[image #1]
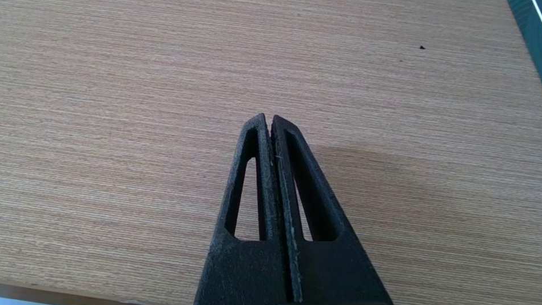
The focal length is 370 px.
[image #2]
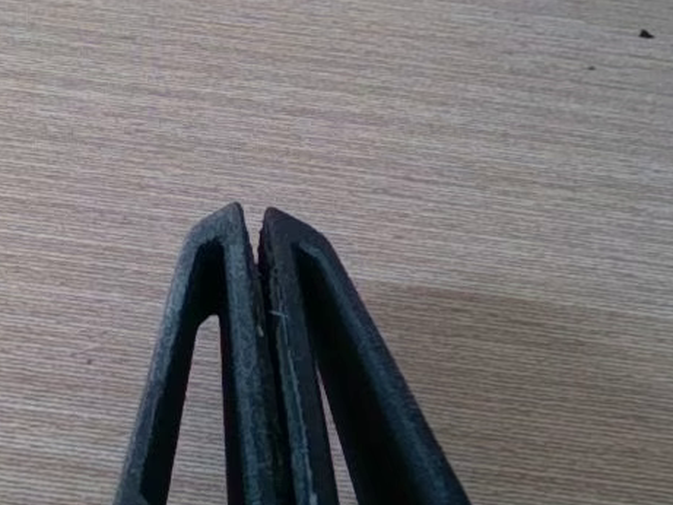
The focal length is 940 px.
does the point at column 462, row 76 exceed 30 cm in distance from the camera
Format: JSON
{"value": false}
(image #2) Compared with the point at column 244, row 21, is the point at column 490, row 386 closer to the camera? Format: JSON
{"value": true}
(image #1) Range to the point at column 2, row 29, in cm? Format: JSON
{"value_cm": 15.7}
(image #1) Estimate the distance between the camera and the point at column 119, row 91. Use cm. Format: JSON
{"value_cm": 14.6}
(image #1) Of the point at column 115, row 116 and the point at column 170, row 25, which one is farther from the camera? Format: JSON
{"value": "point at column 170, row 25"}
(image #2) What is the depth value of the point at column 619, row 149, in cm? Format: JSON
{"value_cm": 17.0}
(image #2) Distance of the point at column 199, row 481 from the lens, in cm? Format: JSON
{"value_cm": 12.3}
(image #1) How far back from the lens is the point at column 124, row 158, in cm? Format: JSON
{"value_cm": 13.2}
